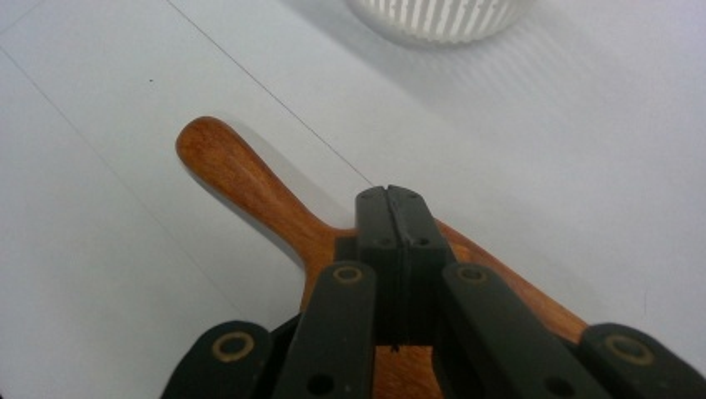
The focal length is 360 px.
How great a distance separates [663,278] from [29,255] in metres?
0.322

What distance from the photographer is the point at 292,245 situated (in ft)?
0.522

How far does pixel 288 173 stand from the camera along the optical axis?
19.4 centimetres

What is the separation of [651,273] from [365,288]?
0.176 meters

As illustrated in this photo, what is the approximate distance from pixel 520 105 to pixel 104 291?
24.0 cm

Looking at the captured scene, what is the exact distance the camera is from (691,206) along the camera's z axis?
177 mm

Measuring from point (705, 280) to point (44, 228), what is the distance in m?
0.335

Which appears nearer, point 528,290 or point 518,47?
point 528,290

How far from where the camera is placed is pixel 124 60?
0.707ft

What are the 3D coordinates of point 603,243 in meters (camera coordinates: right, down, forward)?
(0.123, 0.022, 0.176)

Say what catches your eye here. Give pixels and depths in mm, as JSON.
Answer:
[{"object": "paddle", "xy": [252, 187], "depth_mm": 169}]

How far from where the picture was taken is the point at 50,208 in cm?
19.8

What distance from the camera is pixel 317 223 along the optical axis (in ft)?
0.521

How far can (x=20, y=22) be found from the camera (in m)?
0.226

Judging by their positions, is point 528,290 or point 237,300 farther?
point 237,300

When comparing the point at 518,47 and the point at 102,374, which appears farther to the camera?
the point at 518,47

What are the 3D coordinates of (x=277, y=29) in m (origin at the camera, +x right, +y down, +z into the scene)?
(-0.045, -0.101, 0.214)

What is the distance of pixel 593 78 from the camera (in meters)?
0.194
